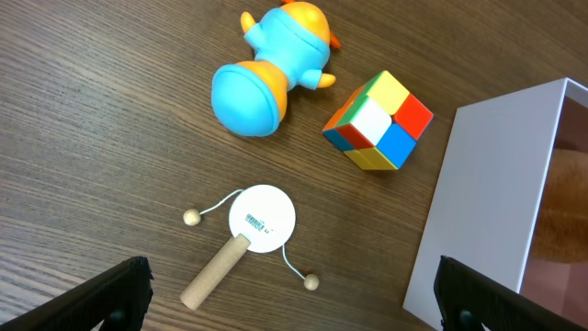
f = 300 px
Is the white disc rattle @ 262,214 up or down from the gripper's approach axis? down
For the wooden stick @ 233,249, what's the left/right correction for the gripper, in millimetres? left 42 millimetres
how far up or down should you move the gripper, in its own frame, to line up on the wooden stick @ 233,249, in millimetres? down 73 millimetres
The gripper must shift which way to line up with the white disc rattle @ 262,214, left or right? left
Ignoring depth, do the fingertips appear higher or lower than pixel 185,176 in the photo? lower
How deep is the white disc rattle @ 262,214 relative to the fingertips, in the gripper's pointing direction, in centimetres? about 11.2 centimetres
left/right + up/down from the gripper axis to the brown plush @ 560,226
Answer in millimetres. right 194 millimetres, down 61 millimetres
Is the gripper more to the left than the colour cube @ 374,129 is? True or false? true
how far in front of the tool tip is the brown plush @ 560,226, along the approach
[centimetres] about 10.3 centimetres
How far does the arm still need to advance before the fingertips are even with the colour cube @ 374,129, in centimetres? about 12.2 centimetres
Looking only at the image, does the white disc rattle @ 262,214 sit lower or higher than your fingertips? higher
